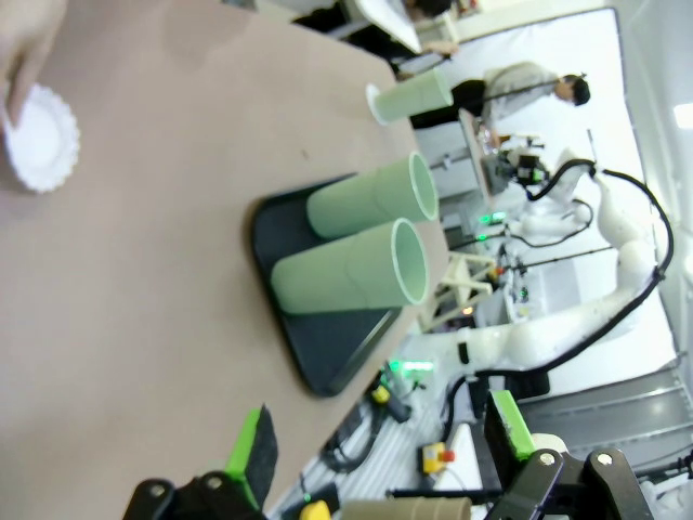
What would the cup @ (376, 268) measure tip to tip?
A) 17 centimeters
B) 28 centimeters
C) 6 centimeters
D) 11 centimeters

A

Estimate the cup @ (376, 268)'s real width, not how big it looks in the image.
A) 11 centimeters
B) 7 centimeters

B

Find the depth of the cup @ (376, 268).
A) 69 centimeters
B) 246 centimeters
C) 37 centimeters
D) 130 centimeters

C

